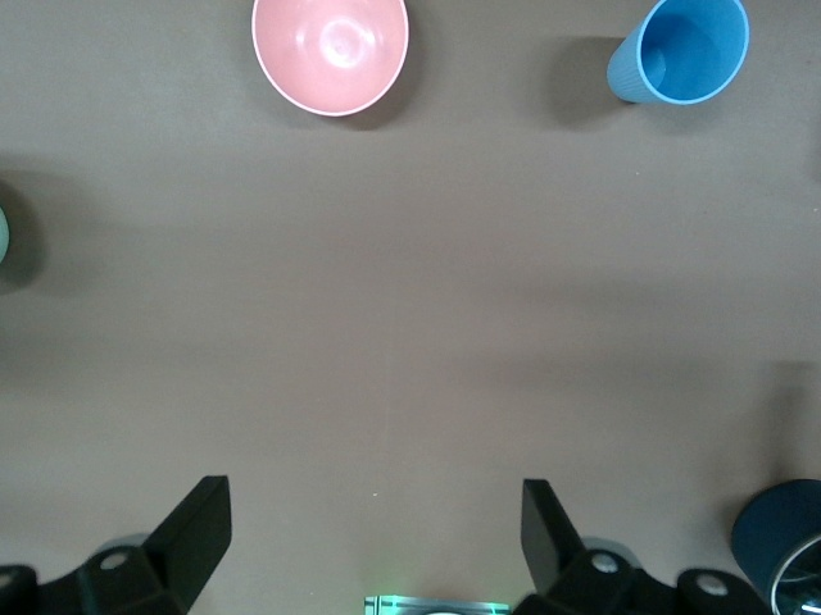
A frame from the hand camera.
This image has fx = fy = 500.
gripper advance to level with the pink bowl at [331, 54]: 33.7 centimeters
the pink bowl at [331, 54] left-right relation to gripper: Left
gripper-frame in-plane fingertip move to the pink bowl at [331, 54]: Left 6.4 centimeters; up 26.5 centimeters
